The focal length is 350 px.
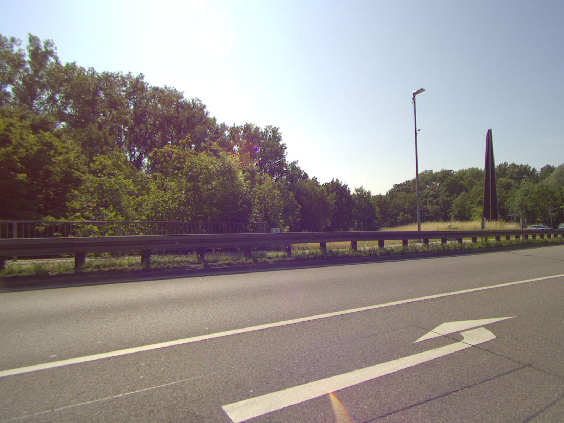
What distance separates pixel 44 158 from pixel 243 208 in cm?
973

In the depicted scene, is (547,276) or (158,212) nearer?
(547,276)

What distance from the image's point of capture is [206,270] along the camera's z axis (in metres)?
8.07

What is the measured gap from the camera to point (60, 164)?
18.4m

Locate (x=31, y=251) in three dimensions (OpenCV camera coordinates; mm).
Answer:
(-4809, 738, 6598)

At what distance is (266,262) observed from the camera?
29.7 feet

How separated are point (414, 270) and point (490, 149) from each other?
40675 mm

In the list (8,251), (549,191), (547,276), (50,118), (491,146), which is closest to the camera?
(8,251)

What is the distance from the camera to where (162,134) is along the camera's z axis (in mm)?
75618

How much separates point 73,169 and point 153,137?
191 ft

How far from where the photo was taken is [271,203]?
14116 millimetres

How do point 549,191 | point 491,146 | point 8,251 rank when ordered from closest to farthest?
point 8,251 < point 491,146 < point 549,191

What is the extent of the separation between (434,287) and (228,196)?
7.73m

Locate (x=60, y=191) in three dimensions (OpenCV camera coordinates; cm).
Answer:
(-1113, -96, 1729)

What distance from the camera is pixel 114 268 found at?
721 cm

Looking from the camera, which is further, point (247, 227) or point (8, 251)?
point (247, 227)

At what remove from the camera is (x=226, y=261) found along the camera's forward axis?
8549 mm

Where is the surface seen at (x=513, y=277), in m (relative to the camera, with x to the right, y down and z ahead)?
(5.73, 1.59, 8.66)

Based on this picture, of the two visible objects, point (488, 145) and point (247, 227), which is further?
point (488, 145)

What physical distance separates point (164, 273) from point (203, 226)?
14.5ft

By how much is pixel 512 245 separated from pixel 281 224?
11804mm

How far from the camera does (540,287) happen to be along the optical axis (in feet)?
25.1

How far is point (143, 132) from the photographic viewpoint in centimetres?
7184
